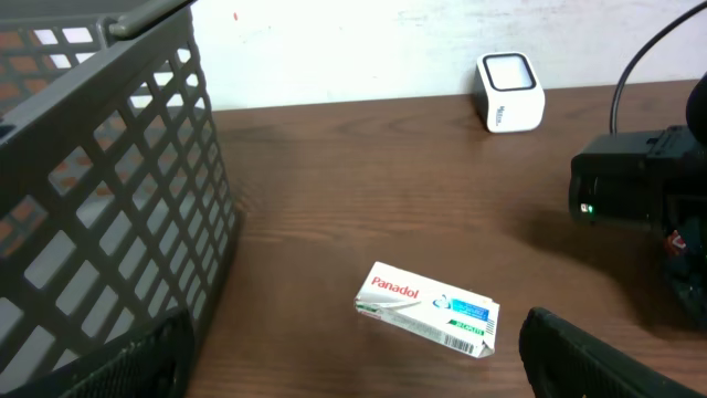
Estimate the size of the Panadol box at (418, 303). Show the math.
Physical size ~ 12.7 cm
Edge pixels: (364, 283), (495, 332)
Size in pixels = sqrt((495 - 364)**2 + (332 - 283)**2) = 140 px
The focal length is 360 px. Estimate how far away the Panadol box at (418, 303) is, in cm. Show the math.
Depth = focal length * physical size / size in pixels = 360 * 12.7 / 140 = 32.7 cm
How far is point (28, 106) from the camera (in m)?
0.146
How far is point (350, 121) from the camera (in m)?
0.635
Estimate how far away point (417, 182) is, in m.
0.504
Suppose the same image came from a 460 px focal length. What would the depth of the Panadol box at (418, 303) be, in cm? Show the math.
Depth = focal length * physical size / size in pixels = 460 * 12.7 / 140 = 41.7 cm
